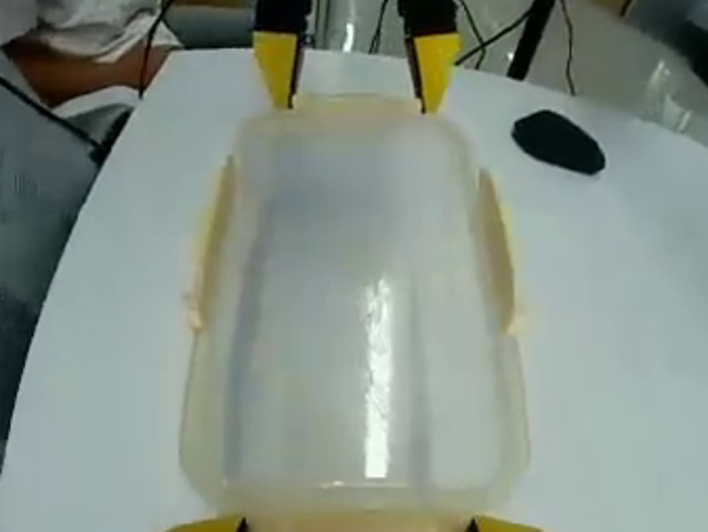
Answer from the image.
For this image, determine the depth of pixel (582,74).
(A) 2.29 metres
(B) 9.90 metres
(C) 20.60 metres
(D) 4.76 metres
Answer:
A
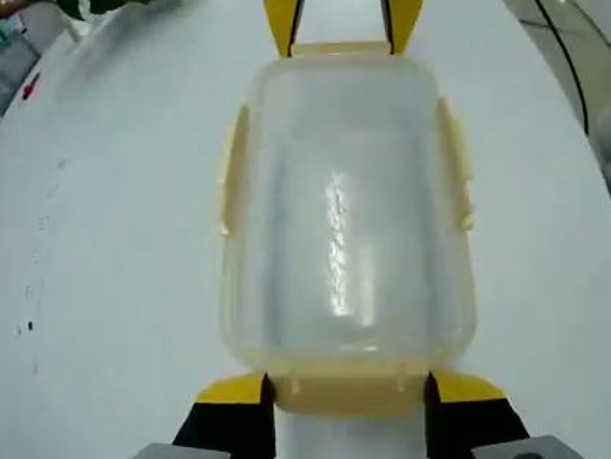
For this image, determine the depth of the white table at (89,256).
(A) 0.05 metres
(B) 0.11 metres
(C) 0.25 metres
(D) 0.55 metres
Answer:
C
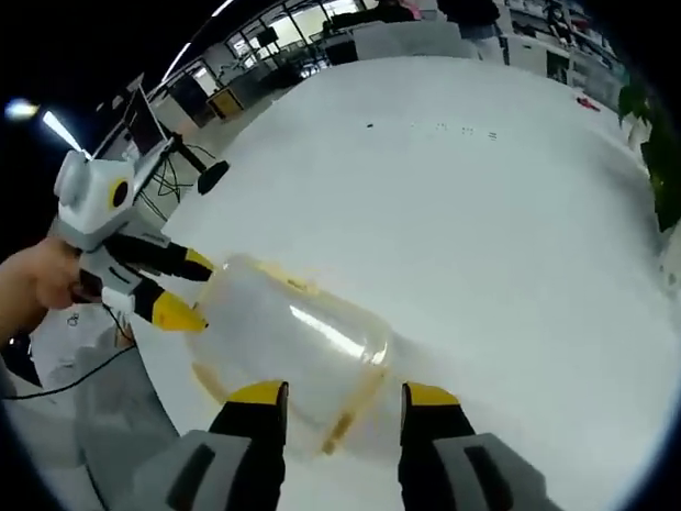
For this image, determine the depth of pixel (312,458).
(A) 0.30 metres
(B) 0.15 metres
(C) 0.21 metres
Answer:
B
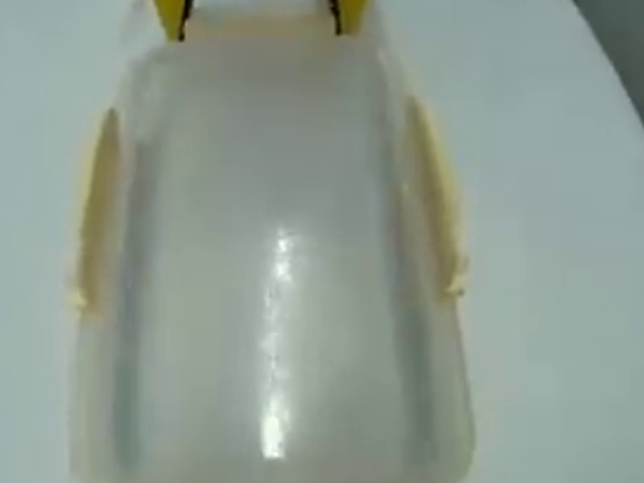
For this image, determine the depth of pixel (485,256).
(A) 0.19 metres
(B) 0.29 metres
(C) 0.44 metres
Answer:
A
